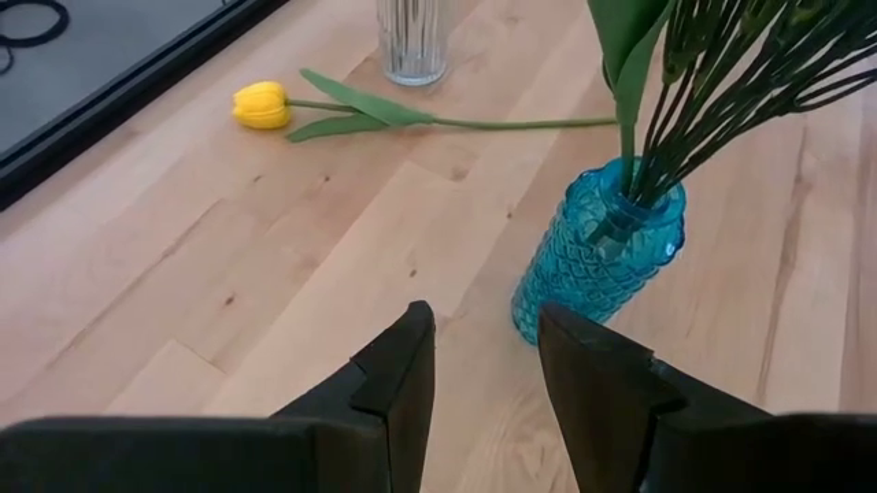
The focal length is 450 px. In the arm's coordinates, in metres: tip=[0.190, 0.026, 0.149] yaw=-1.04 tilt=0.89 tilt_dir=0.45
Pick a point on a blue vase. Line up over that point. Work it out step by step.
Blue vase: at (599, 267)
Going straight down, the gripper lands at: (430, 433)
Offset right in the picture ≈ 0.066 m
Offset up in the picture ≈ 0.055 m
Picture right, in the arm's axes = (cos(yaw), sin(yaw)) = (cos(-1.04), sin(-1.04)) = (0.506, -0.862)
Picture up, in the arm's axes = (-sin(yaw), cos(yaw)) = (0.862, 0.506)
Move = offset right × picture right + offset up × picture up = 0.066 × (0.506, -0.862) + 0.055 × (0.862, 0.506) = (0.081, -0.029) m
New position = tip + move = (0.190, 0.026) + (0.081, -0.029) = (0.271, -0.003) m
Length of the move = √(0.081² + (-0.029)²) = 0.086 m
Lined up before moving (within 0.02 m)? 0.086 ≥ 0.02, so no
